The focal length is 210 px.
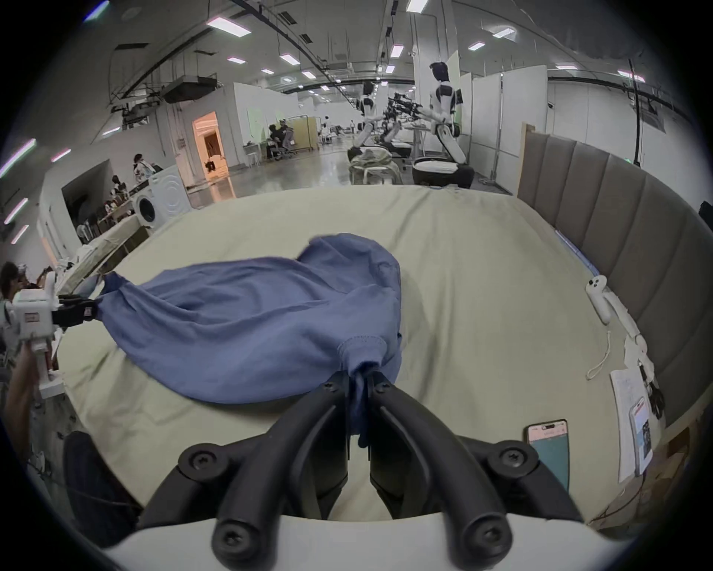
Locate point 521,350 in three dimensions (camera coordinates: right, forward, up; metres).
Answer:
(0.247, 0.245, -0.096)

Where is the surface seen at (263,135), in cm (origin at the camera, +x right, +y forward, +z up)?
(-328.7, 581.0, 535.6)

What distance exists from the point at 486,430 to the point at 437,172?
7.676 ft

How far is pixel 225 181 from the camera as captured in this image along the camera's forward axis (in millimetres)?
4443

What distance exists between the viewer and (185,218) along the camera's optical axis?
863 mm

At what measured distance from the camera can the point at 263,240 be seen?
0.534 metres

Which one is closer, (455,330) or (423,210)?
(455,330)

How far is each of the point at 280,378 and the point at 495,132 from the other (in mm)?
3649

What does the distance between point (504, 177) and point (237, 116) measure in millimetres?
7179

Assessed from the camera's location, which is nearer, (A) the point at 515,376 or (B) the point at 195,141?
(A) the point at 515,376

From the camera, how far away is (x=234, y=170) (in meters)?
5.633

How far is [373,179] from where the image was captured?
50.86 inches

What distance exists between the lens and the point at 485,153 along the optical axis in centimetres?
254.0

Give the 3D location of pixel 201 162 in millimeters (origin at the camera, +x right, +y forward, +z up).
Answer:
(-5309, 5168, 4233)

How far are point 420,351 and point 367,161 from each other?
1349 millimetres

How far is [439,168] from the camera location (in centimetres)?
192.7

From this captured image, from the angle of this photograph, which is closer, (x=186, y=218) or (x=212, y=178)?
(x=186, y=218)

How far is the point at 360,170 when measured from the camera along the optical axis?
131.0 cm

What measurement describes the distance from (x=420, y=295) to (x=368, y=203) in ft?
1.491

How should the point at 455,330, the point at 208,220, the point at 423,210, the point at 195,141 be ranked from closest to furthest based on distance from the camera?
the point at 455,330 → the point at 423,210 → the point at 208,220 → the point at 195,141

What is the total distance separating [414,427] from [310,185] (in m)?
3.320

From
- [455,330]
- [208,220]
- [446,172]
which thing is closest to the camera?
[455,330]

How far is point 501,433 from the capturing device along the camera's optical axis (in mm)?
169
